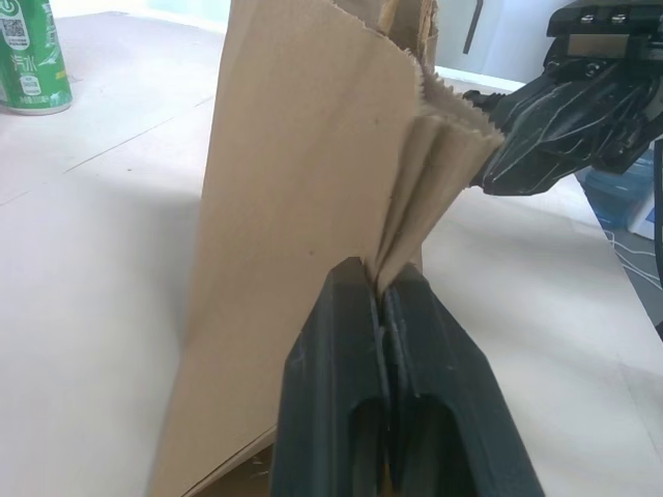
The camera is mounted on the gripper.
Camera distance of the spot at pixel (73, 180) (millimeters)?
It's roughly 269 millimeters from the lens.

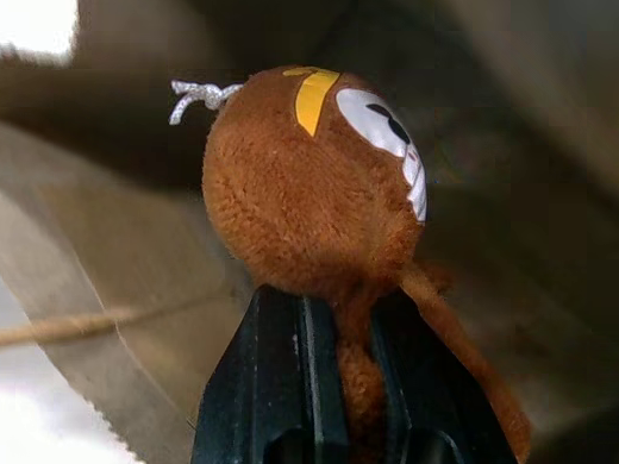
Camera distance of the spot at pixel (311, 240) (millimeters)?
It's roughly 77 millimeters from the lens.

